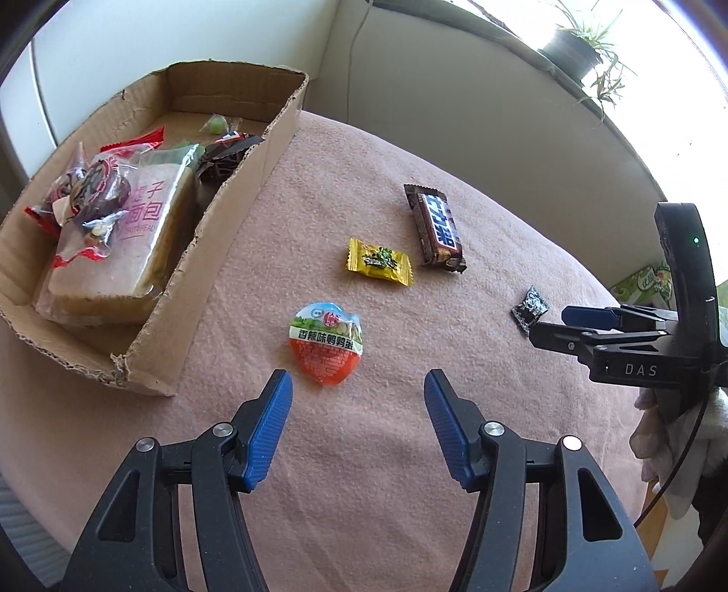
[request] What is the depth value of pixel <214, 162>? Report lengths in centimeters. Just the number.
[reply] 11.8
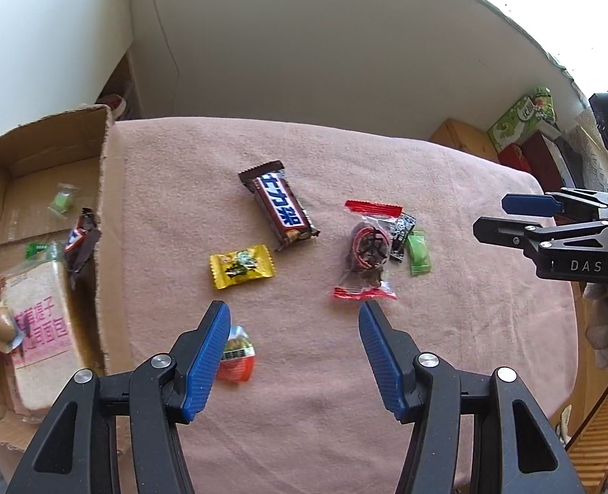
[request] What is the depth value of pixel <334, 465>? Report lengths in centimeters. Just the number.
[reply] 17.2
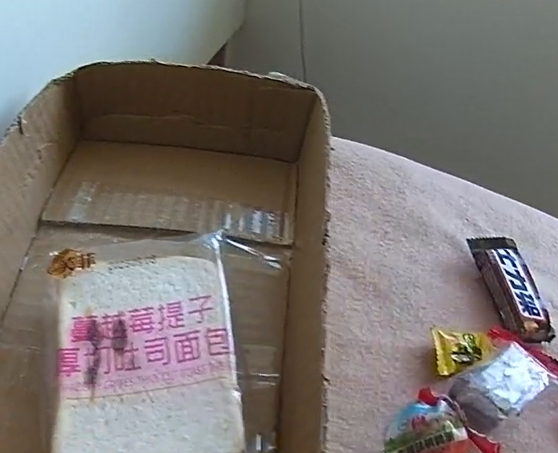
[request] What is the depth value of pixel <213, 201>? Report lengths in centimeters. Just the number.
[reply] 29.4
